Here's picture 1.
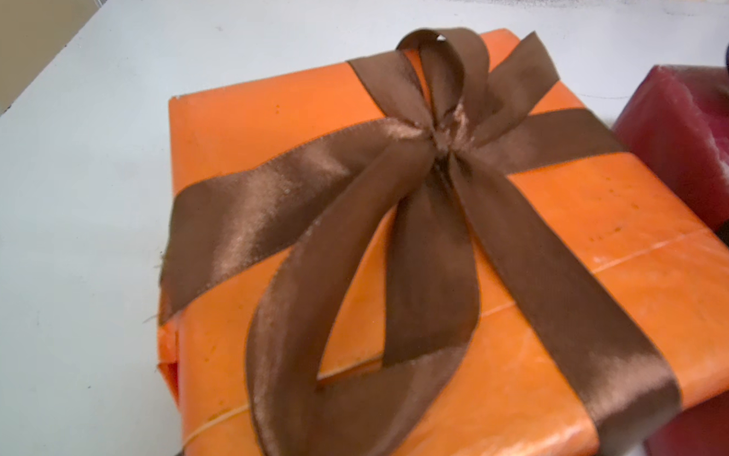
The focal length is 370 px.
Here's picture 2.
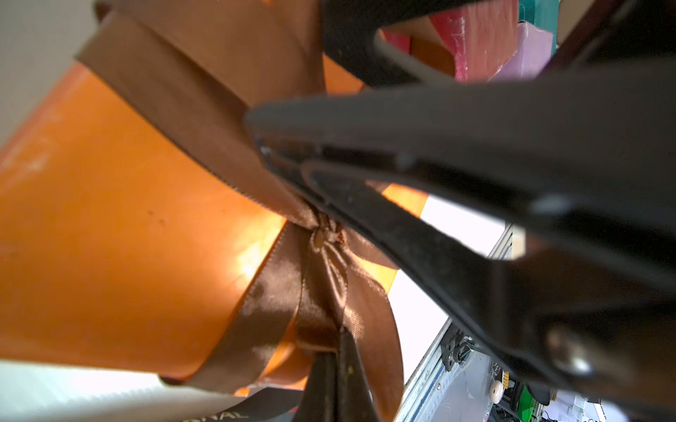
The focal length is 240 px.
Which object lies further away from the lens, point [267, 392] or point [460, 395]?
Point [460, 395]
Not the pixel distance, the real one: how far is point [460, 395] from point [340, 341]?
Roughly 58.4cm
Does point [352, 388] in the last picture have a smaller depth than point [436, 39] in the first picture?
Yep
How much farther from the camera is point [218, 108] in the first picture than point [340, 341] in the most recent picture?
5.5cm
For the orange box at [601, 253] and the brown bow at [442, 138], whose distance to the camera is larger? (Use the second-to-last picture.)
The brown bow
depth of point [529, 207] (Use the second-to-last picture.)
Roughly 9.9cm
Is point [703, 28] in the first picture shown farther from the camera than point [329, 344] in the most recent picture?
Yep
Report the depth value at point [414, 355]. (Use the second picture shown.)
Roughly 33.3cm
